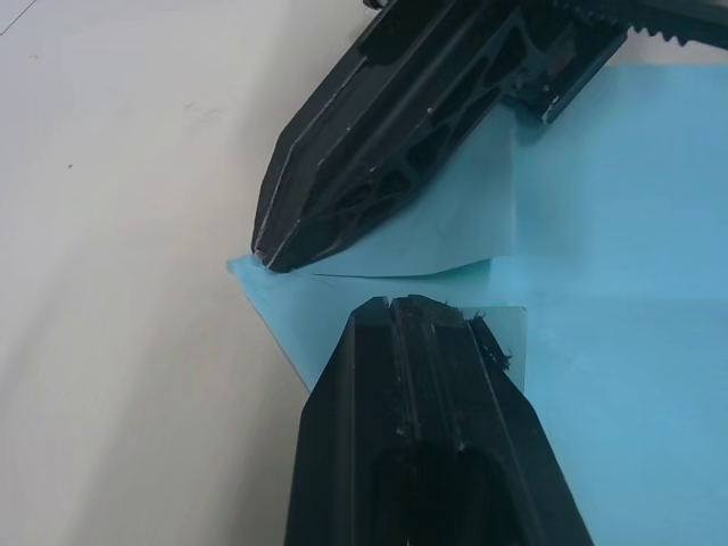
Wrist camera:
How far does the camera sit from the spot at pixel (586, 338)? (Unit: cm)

8.9 cm

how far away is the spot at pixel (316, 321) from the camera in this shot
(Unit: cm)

9.7 cm

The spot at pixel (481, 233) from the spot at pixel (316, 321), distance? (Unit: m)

0.042 m

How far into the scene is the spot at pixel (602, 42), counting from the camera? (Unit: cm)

9.7 cm

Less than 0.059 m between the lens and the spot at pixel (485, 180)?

No

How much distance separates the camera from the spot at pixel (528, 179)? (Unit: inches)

4.1 in

